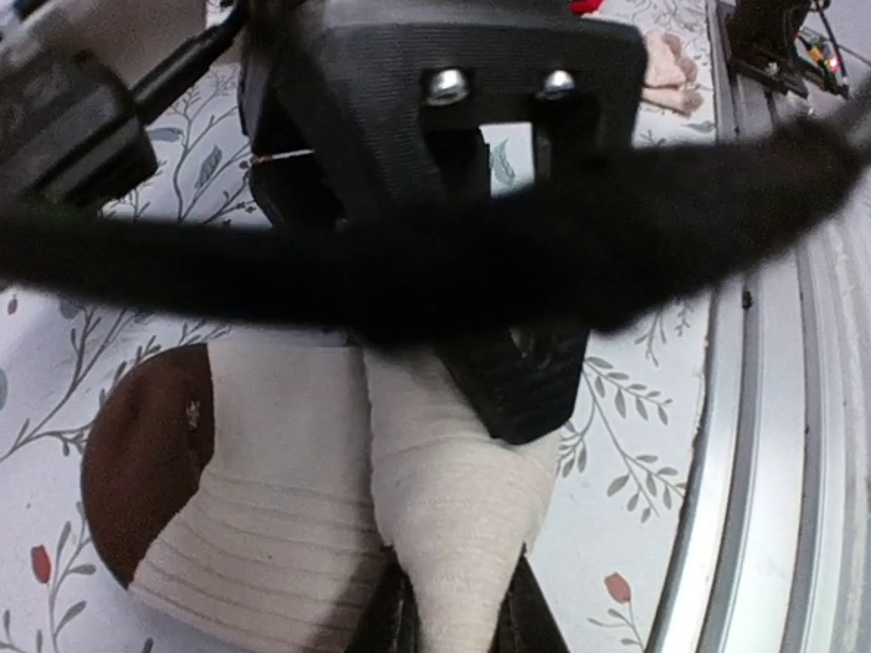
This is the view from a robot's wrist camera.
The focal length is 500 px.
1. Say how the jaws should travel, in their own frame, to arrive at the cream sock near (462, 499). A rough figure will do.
Right by 1 millimeter, up by 23 millimeters, forward by 1 millimeter.
